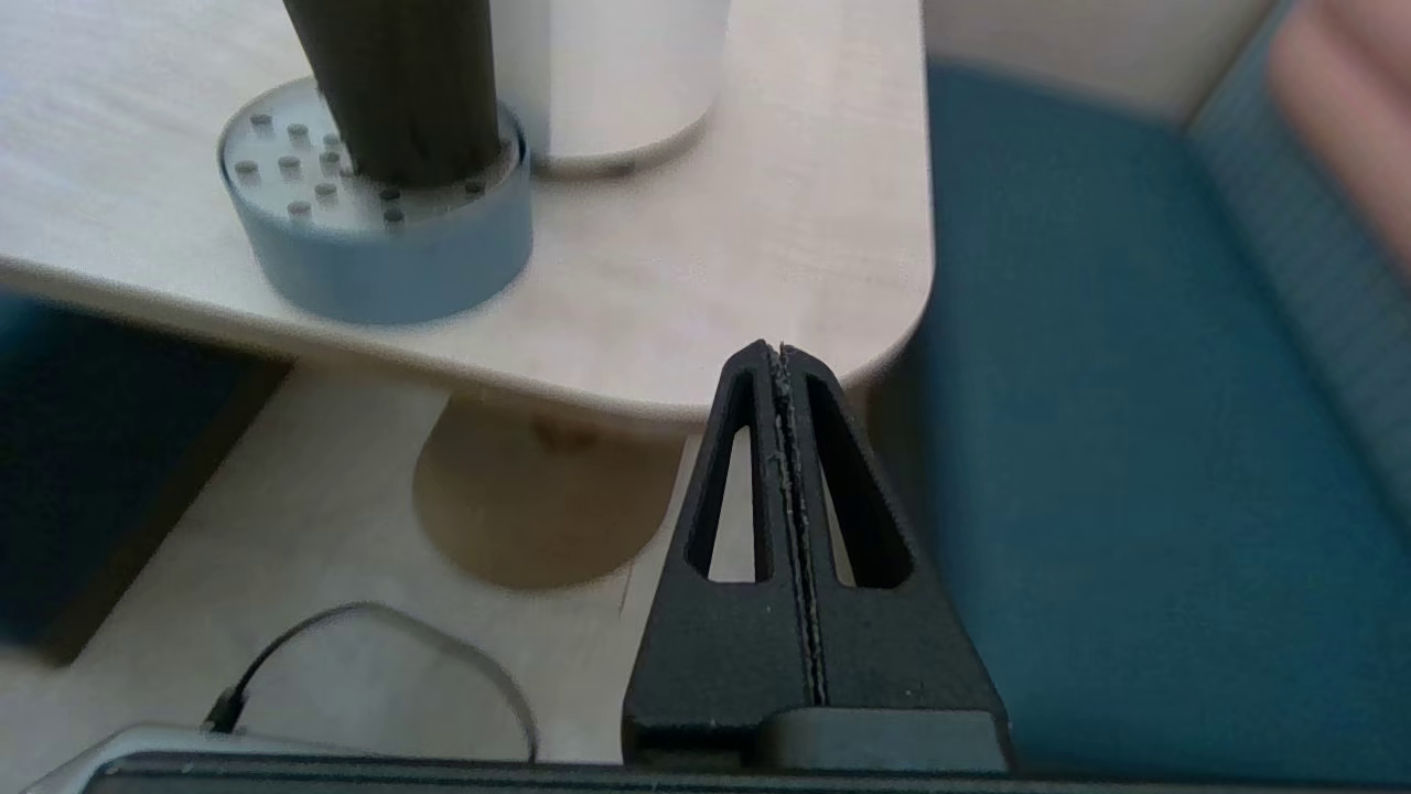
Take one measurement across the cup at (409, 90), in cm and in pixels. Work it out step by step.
Physical size ≈ 6.1 cm
Edge pixels: (325, 97), (495, 83)
Apparent size = sqrt((495 - 325)^2 + (97 - 83)^2) = 171 px
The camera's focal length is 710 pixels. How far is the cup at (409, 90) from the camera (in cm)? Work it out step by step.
Depth = focal length * physical size / apparent size = 710 * 6.1 / 171 = 25.3 cm
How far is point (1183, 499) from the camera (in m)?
0.684
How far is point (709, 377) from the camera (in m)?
0.306
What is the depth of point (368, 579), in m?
0.950
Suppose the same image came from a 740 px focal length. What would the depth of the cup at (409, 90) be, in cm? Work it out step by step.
Depth = focal length * physical size / apparent size = 740 * 6.1 / 171 = 26.4 cm
